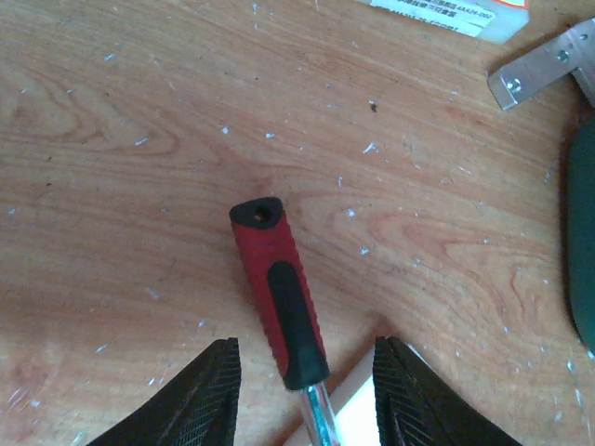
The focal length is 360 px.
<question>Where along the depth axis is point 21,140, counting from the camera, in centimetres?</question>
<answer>I'd say 13.2 cm.</answer>
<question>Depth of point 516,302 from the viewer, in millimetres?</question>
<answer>174 mm or so.</answer>
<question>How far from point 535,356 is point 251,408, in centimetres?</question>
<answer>Looks like 13.6 cm.</answer>
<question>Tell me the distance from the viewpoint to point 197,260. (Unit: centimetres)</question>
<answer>About 14.1 cm.</answer>
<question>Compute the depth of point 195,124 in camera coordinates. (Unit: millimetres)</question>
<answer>148 mm, roughly.</answer>
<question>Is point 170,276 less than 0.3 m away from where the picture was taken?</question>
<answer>yes</answer>
